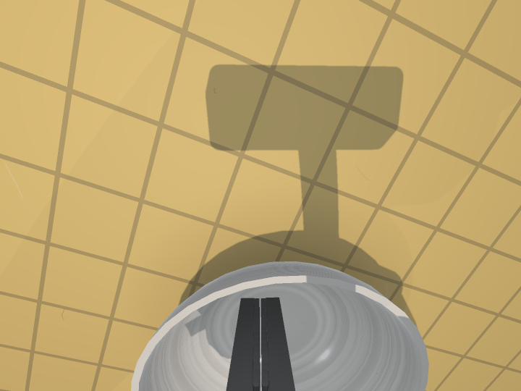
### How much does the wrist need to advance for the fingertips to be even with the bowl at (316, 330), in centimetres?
The bowl at (316, 330): 1.9 centimetres.

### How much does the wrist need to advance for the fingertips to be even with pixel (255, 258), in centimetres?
Pixel (255, 258): 2.1 centimetres.

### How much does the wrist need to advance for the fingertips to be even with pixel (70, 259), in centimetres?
Pixel (70, 259): 1.6 centimetres.

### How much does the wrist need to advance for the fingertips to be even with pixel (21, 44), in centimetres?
Pixel (21, 44): 1.5 centimetres.

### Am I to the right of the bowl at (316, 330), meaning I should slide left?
no

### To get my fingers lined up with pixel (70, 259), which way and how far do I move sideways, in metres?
Roughly 0.100 metres left for pixel (70, 259).

